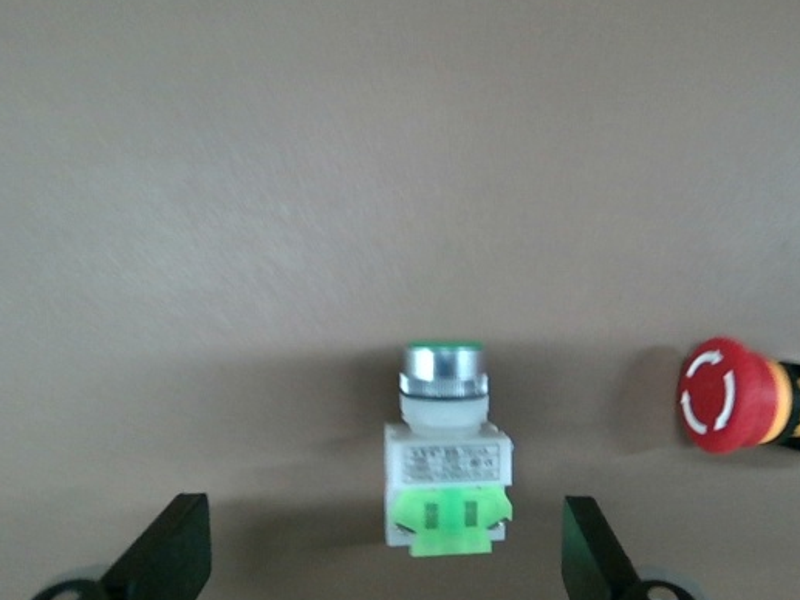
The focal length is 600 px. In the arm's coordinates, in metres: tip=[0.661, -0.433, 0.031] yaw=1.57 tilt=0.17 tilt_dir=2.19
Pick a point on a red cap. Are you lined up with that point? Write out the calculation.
Red cap: at (769, 409)
Where the gripper would land: (386, 504)
Gap right in the picture ≈ 0.120 m
Gap up in the picture ≈ 0.021 m
Picture right, in the arm's axes = (cos(yaw), sin(yaw)) = (cos(1.57), sin(1.57)) = (0.001, 1.000)
Picture up, in the arm's axes = (-sin(yaw), cos(yaw)) = (-1.000, 0.001)
Move = gap right · picture right + gap up · picture up = 0.120 · (0.001, 1.000) + 0.021 · (-1.000, 0.001) = (-0.021, 0.120) m
Target = tip + move = (0.661, -0.433) + (-0.021, 0.120) = (0.640, -0.313) m
Length of the move = √((-0.021)² + 0.120²) = 0.122 m
Lined up (within 0.02 m)? 0.122 ≥ 0.02, so no
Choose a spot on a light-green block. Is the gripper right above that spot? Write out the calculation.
Light-green block: at (449, 460)
Where the gripper would land: (386, 504)
Gap right in the picture ≈ 0.018 m
Gap up in the picture ≈ 0.012 m
Picture right, in the arm's axes = (cos(yaw), sin(yaw)) = (cos(1.57), sin(1.57)) = (0.001, 1.000)
Picture up, in the arm's axes = (-sin(yaw), cos(yaw)) = (-1.000, 0.001)
Move = gap right · picture right + gap up · picture up = 0.018 · (0.001, 1.000) + 0.012 · (-1.000, 0.001) = (-0.012, 0.018) m
Target = tip + move = (0.661, -0.433) + (-0.012, 0.018) = (0.649, -0.415) m
Length of the move = √((-0.012)² + 0.018²) = 0.022 m
Lined up (within 0.02 m)? 0.022 ≥ 0.02, so no
